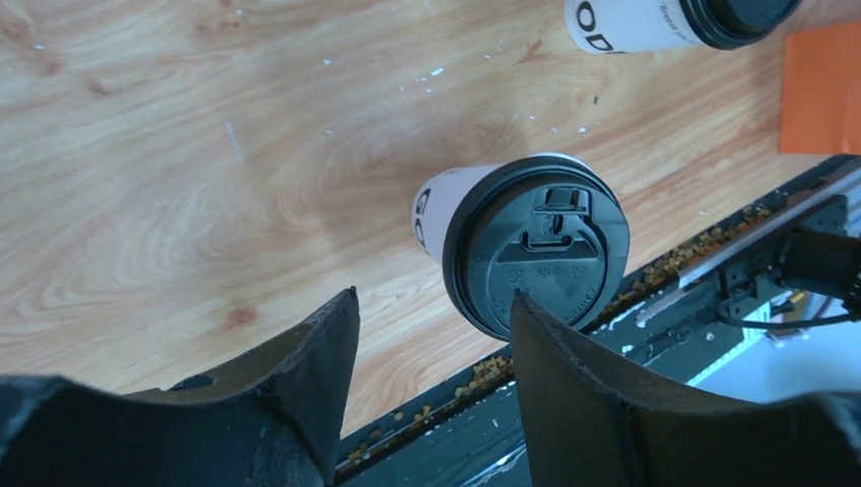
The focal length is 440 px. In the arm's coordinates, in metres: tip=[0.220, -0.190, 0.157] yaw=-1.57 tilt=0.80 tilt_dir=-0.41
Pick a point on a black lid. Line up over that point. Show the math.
Black lid: at (536, 237)
Spot straight below the gripper: (347, 236)
Error right in the picture ≈ 0.058 m
Error up in the picture ≈ 0.015 m
Picture right, in the arm's axes = (cos(yaw), sin(yaw)) = (cos(-1.57), sin(-1.57)) = (0.001, -1.000)
Picture up, in the arm's axes = (-sin(yaw), cos(yaw)) = (1.000, 0.001)
Move = error right × picture right + error up × picture up = 0.058 × (0.001, -1.000) + 0.015 × (1.000, 0.001) = (0.015, -0.058) m
New position = tip + move = (0.220, -0.190) + (0.015, -0.058) = (0.235, -0.248) m
Distance to move = √(0.015² + (-0.058)²) = 0.060 m
Lined up before moving (within 0.02 m)? 0.060 ≥ 0.02, so no
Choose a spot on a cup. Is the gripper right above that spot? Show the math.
Cup: at (614, 25)
Spot straight below the gripper: (347, 236)
Error right in the picture ≈ 0.159 m
Error up in the picture ≈ 0.135 m
Picture right, in the arm's axes = (cos(yaw), sin(yaw)) = (cos(-1.57), sin(-1.57)) = (0.001, -1.000)
Picture up, in the arm's axes = (-sin(yaw), cos(yaw)) = (1.000, 0.001)
Move = error right × picture right + error up × picture up = 0.159 × (0.001, -1.000) + 0.135 × (1.000, 0.001) = (0.135, -0.159) m
New position = tip + move = (0.220, -0.190) + (0.135, -0.159) = (0.355, -0.349) m
Distance to move = √(0.135² + (-0.159)²) = 0.209 m
Lined up (within 0.02 m)? 0.209 ≥ 0.02, so no
